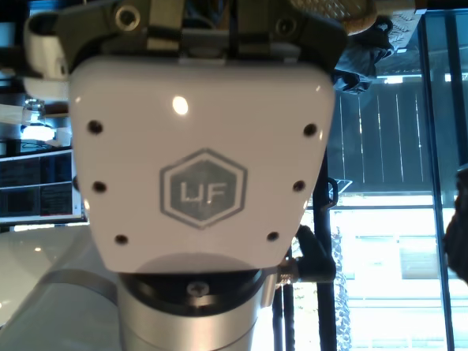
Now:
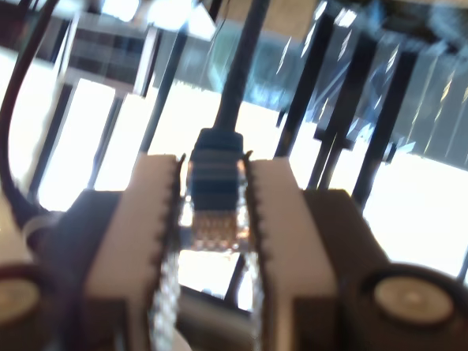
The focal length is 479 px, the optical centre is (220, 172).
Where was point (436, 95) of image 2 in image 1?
[354, 132]
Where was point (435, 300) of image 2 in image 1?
moved
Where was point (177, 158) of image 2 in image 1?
moved
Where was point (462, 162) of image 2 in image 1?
[399, 183]
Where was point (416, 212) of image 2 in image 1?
[377, 243]
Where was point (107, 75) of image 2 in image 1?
[41, 202]
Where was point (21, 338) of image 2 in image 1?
on the gripper
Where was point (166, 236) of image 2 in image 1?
on the gripper
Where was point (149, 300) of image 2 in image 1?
on the gripper
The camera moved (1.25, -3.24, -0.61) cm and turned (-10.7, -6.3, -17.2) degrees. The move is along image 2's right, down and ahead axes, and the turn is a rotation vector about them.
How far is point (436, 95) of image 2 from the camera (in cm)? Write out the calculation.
In image 1: (354, 132)
Lens distortion: small
With the camera's turn undone = (354, 132) rotated by (10.7, 6.3, 17.2) degrees = (437, 90)
Shift in y = 90 − 95 = -5 px, too small to triangulate
Depth ≈ 242.4 cm
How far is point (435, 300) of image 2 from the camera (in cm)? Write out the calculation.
In image 1: it moved, so can't triangulate
Depth ≈ 7.0 cm
